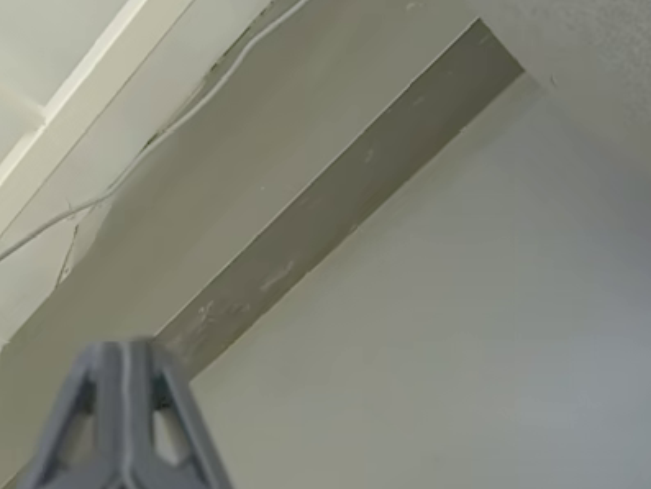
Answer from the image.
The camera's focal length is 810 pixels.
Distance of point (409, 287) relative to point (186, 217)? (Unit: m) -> Approx. 0.271 m.
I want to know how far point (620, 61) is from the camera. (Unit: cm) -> Approx. 33.0 cm.
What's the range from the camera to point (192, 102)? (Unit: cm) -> Approx. 101.2 cm.
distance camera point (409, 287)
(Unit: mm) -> Approx. 714 mm.
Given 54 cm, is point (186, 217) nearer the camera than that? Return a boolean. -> False
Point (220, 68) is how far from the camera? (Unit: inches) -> Approx. 39.3 in.
